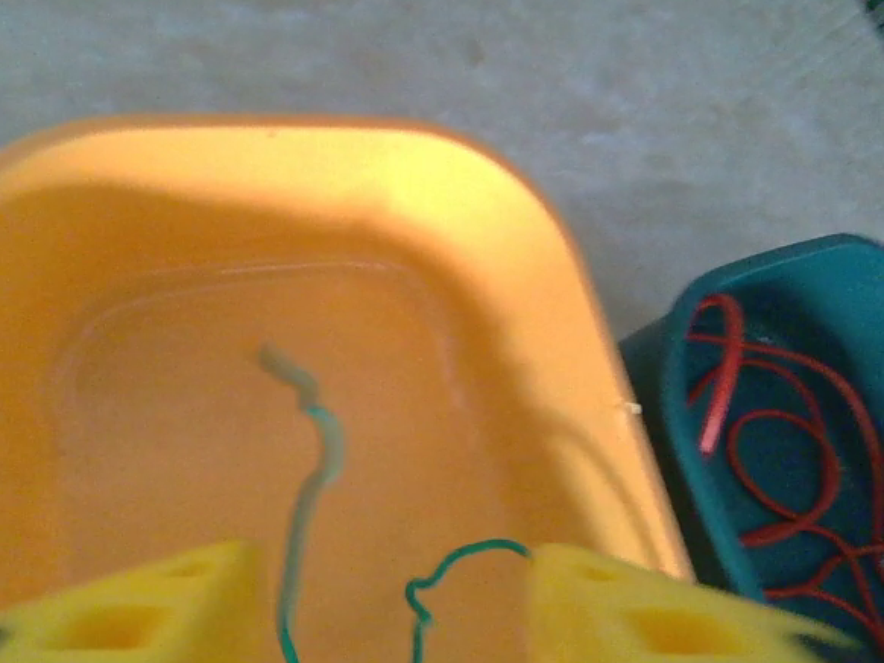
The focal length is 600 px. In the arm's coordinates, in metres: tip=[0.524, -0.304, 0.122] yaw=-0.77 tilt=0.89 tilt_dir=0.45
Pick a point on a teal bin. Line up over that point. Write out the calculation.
Teal bin: pixel (811, 295)
Going straight down, the gripper lands at: (266, 574)
Offset right in the picture ≈ 0.216 m
Offset up in the picture ≈ 0.113 m
Picture right, in the arm's axes = (cos(yaw), sin(yaw)) = (cos(-0.77), sin(-0.77)) = (0.718, -0.696)
Picture up, in the arm's axes = (-sin(yaw), cos(yaw)) = (0.696, 0.718)
Move = offset right × picture right + offset up × picture up = 0.216 × (0.718, -0.696) + 0.113 × (0.696, 0.718) = (0.234, -0.069) m
Target = tip + move = (0.524, -0.304) + (0.234, -0.069) = (0.758, -0.373) m
Distance to move = √(0.234² + (-0.069)²) = 0.244 m
Lined up before the move (within 0.02 m)? 0.244 ≥ 0.02, so no
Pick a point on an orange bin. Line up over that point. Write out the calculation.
Orange bin: pixel (110, 271)
Going straight down, the gripper lands at: (266, 574)
Offset right in the picture ≈ -0.055 m
Offset up in the picture ≈ 0.081 m
Picture right, in the arm's axes = (cos(yaw), sin(yaw)) = (cos(-0.77), sin(-0.77)) = (0.718, -0.696)
Picture up, in the arm's axes = (-sin(yaw), cos(yaw)) = (0.696, 0.718)
Move = offset right × picture right + offset up × picture up = -0.055 × (0.718, -0.696) + 0.081 × (0.696, 0.718) = (0.017, 0.096) m
Target = tip + move = (0.524, -0.304) + (0.017, 0.096) = (0.541, -0.208) m
Distance to move = √(0.017² + 0.096²) = 0.097 m
Lined up before the move (within 0.02 m)? 0.097 ≥ 0.02, so no
